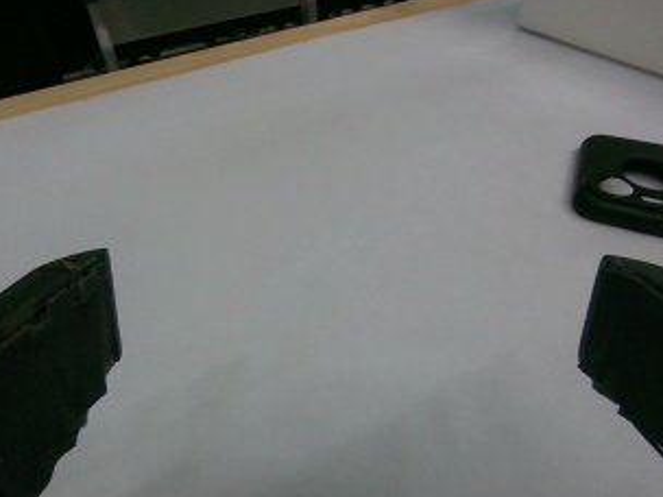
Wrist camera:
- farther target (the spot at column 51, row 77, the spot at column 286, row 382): the spot at column 51, row 77
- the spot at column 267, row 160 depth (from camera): 0.287 meters
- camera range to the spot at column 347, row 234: 0.236 meters
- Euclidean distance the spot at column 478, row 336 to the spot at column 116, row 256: 0.169 meters
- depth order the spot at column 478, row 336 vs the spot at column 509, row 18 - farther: the spot at column 509, row 18
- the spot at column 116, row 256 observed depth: 0.224 meters
